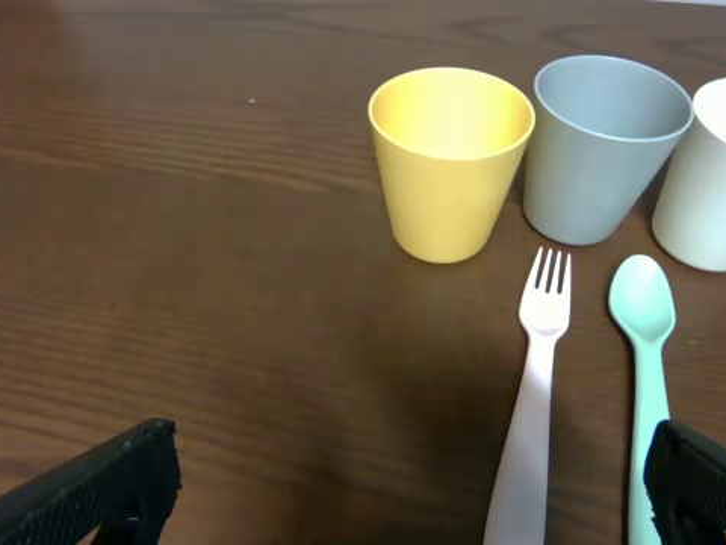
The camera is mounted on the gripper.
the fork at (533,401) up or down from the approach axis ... down
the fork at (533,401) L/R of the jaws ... right
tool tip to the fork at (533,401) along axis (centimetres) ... 10.2
